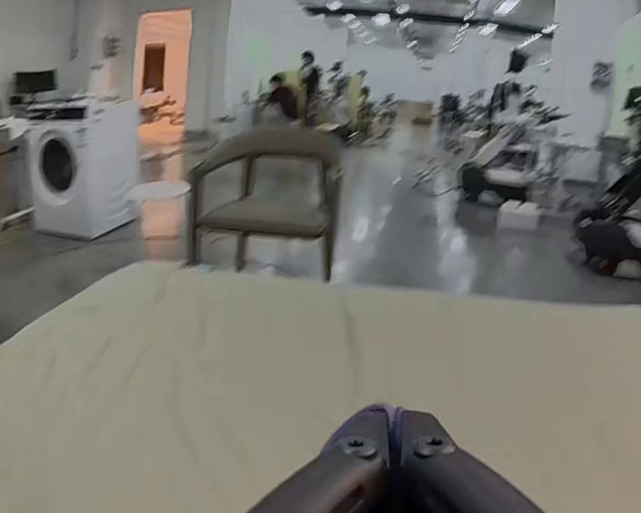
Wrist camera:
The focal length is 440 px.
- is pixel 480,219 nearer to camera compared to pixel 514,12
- yes
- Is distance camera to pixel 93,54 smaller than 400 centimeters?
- no
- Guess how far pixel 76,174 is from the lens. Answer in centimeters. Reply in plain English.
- In this image, the depth of pixel 76,174 is roughly 245 centimeters.
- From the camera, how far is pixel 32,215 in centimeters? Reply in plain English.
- Relative to the camera, pixel 32,215 sits at a depth of 266 centimeters.
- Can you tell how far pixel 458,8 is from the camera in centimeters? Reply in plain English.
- From the viewpoint of this photo, pixel 458,8 is 675 centimeters away.
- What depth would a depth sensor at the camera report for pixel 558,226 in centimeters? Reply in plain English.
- The camera is separated from pixel 558,226 by 342 centimeters.
